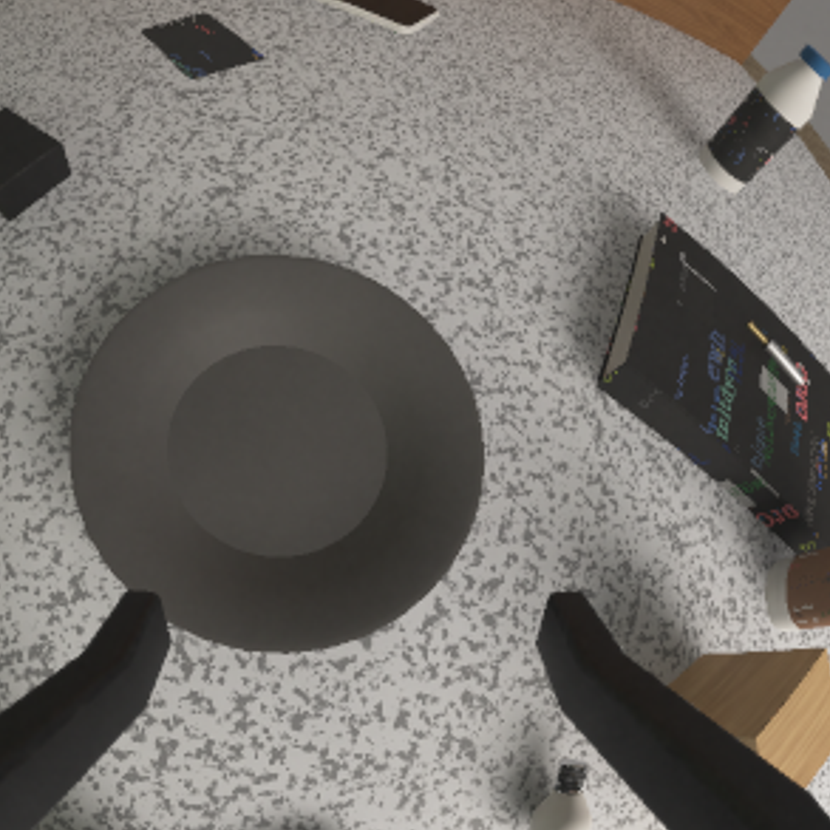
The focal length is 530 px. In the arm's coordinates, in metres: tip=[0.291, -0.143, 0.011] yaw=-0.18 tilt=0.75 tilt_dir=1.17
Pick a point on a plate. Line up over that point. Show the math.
Plate: pixel (276, 454)
Going straight down, the gripper lands at: (308, 621)
Offset right in the picture ≈ -0.011 m
Offset up in the picture ≈ 0.059 m
Picture right, in the arm's axes = (cos(yaw), sin(yaw)) = (cos(-0.18), sin(-0.18)) = (0.984, -0.179)
Picture up, in the arm's axes = (-sin(yaw), cos(yaw)) = (0.179, 0.984)
Move = offset right · picture right + offset up · picture up = -0.011 · (0.984, -0.179) + 0.059 · (0.179, 0.984) = (0.000, 0.060) m
Goal = tip + move = (0.291, -0.143) + (0.000, 0.060) = (0.291, -0.083) m
Length of the move = √(0.000² + 0.060²) = 0.060 m
Lined up before moving (within 0.02 m)? 0.060 ≥ 0.02, so no
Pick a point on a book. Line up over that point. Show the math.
Book: pixel (729, 389)
Going straight down, the gripper lands at: (308, 621)
Offset right in the picture ≈ 0.213 m
Offset up in the picture ≈ 0.098 m
Picture right, in the arm's axes = (cos(yaw), sin(yaw)) = (cos(-0.18), sin(-0.18)) = (0.984, -0.179)
Picture up, in the arm's axes = (-sin(yaw), cos(yaw)) = (0.179, 0.984)
Move = offset right · picture right + offset up · picture up = 0.213 · (0.984, -0.179) + 0.098 · (0.179, 0.984) = (0.227, 0.058) m
Goal = tip + move = (0.291, -0.143) + (0.227, 0.058) = (0.518, -0.085) m
Length of the move = √(0.227² + 0.058²) = 0.234 m
Lined up before moving (within 0.02 m)? 0.234 ≥ 0.02, so no
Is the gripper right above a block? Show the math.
Block: pixel (771, 703)
Going straight down, the gripper lands at: (308, 621)
Offset right in the picture ≈ 0.156 m
Offset up in the picture ≈ -0.046 m
Picture right, in the arm's axes = (cos(yaw), sin(yaw)) = (cos(-0.18), sin(-0.18)) = (0.984, -0.179)
Picture up, in the arm's axes = (-sin(yaw), cos(yaw)) = (0.179, 0.984)
Move = offset right · picture right + offset up · picture up = 0.156 · (0.984, -0.179) + (-0.046) · (0.179, 0.984) = (0.145, -0.073) m
Goal = tip + move = (0.291, -0.143) + (0.145, -0.073) = (0.436, -0.216) m
Length of the move = √(0.145² + (-0.073)²) = 0.162 m
Lined up (within 0.02 m)? 0.162 ≥ 0.02, so no
